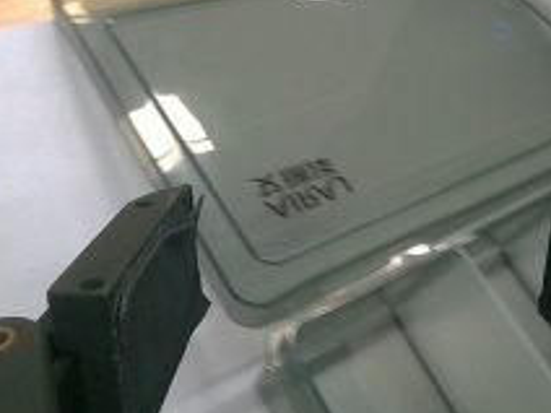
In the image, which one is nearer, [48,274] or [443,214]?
[48,274]

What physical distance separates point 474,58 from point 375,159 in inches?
3.04

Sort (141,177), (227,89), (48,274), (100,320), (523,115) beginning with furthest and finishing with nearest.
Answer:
(523,115), (227,89), (141,177), (48,274), (100,320)

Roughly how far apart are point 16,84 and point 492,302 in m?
0.15

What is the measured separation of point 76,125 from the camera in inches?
6.79

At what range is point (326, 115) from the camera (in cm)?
19.7

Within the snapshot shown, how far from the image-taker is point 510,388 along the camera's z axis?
12.9cm

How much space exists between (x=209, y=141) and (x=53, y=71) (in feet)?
0.17

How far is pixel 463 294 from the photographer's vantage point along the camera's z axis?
0.13m

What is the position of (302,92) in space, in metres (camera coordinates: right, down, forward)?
(0.010, -0.040, 0.200)

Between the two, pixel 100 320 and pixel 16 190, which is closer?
pixel 100 320

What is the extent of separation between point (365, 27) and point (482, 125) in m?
0.06

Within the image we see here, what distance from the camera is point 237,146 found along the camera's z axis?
7.14 inches

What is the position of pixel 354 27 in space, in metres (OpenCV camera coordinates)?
(0.032, -0.071, 0.223)

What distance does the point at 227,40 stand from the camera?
203 mm

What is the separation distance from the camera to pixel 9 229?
0.15 metres

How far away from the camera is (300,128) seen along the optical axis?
191 millimetres

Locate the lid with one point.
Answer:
(362, 102)
